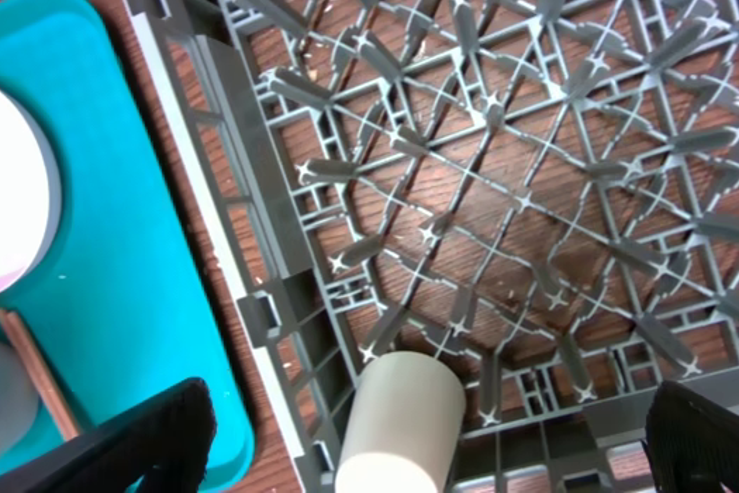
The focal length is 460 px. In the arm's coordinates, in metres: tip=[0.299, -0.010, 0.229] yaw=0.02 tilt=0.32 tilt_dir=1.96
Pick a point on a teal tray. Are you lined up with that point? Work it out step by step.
Teal tray: at (111, 303)
Spot straight below the gripper: (469, 246)
Gap right in the image ≈ -0.291 m
Gap up in the image ≈ -0.057 m
Image right, in the arm's axes = (cos(yaw), sin(yaw)) = (cos(0.02), sin(0.02)) = (1.000, 0.020)
Image up, in the arm's axes = (-sin(yaw), cos(yaw)) = (-0.020, 1.000)
Move = gap right · image right + gap up · image up = -0.291 · (1.000, 0.020) + (-0.057) · (-0.020, 1.000) = (-0.290, -0.063) m
Target = tip + move = (0.299, -0.010) + (-0.290, -0.063) = (0.009, -0.073) m
Distance to move = √((-0.290)² + (-0.063)²) = 0.297 m
Lined up (within 0.02 m)? 0.297 ≥ 0.02, so no
